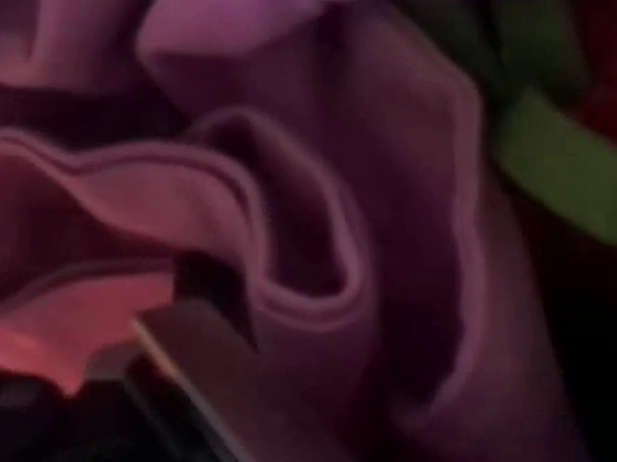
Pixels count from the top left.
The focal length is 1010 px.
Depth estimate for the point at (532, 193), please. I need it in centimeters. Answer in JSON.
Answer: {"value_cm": 12.4}
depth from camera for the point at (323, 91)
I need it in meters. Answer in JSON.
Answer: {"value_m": 0.123}
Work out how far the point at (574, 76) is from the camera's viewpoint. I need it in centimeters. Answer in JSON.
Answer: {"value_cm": 12.5}
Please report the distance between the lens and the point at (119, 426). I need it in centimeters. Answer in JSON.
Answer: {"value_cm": 11.8}
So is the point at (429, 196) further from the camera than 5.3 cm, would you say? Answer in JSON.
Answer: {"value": true}
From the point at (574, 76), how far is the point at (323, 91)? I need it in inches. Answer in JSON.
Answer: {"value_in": 1.2}
